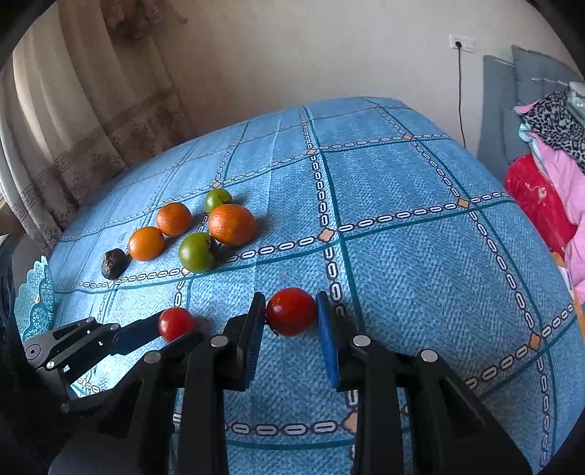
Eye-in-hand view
If I'm facing the camera, should I look to my left or right of the red tomato at pixel x=291, y=310 to find the green fruit at pixel x=196, y=256?

right

Does nudging the green fruit at pixel x=196, y=256 on its left side, as the camera sees it, move it farther or closer, relative to the red tomato at pixel x=291, y=310?

closer

Subtracting the camera distance of the green fruit at pixel x=196, y=256 from that of the red tomato at pixel x=291, y=310, is the result positive or negative?

negative

If a grasp were aimed at the exact centre of this view, on which side of the gripper would the dark wrinkled fruit at pixel x=114, y=262 be, left or right?

left

